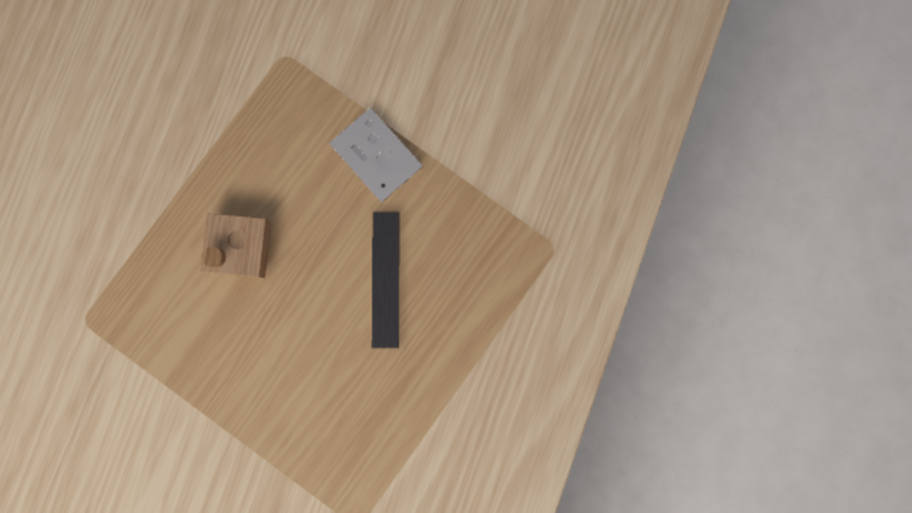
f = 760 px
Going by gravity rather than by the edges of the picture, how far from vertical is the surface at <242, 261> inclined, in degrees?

90

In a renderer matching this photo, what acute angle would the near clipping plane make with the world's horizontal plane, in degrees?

4

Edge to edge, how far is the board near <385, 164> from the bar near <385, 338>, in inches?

0.5

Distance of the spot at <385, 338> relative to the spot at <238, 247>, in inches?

8.2

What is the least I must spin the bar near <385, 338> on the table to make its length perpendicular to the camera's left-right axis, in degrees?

4

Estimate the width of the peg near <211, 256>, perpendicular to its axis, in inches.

0.9

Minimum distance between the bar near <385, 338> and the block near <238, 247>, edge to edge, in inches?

5.0

